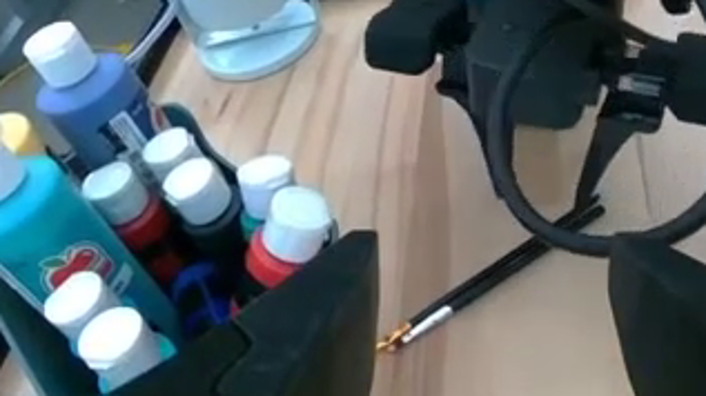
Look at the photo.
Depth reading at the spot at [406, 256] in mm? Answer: 426 mm
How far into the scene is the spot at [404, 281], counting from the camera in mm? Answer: 415 mm
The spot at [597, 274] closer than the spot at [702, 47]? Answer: nope
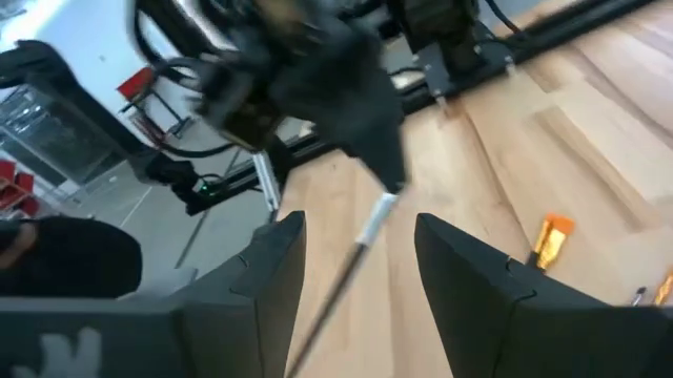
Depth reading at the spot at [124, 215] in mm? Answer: 3685 mm
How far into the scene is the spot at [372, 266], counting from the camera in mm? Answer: 382 mm
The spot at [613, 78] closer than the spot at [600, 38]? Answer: yep
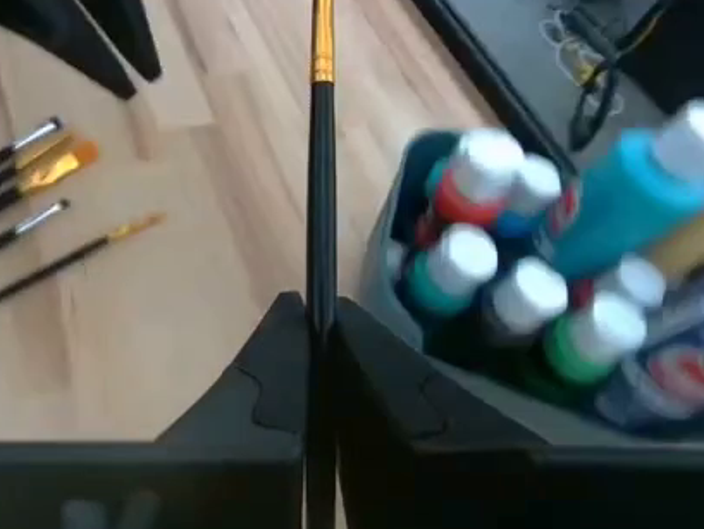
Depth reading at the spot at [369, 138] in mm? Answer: 437 mm
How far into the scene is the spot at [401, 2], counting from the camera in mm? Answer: 555 mm
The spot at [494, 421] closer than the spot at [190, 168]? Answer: yep
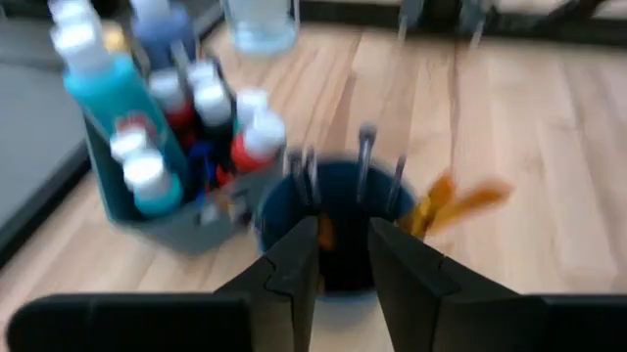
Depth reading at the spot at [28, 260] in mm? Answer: 296 mm
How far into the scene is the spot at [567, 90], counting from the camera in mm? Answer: 399 mm
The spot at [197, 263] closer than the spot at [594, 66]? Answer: yep
